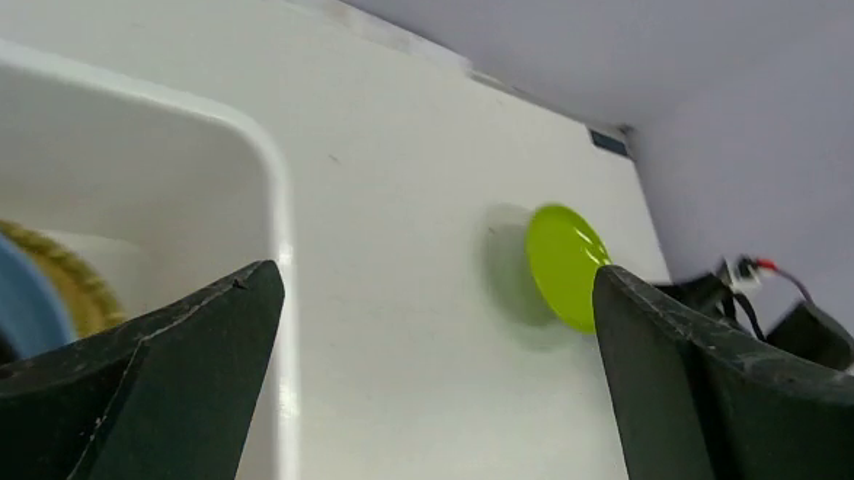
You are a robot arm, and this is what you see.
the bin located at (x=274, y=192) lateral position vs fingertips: 89 mm to the left
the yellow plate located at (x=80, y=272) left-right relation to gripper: left
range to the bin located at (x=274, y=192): 297 mm
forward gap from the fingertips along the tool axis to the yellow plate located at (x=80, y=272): 81 mm
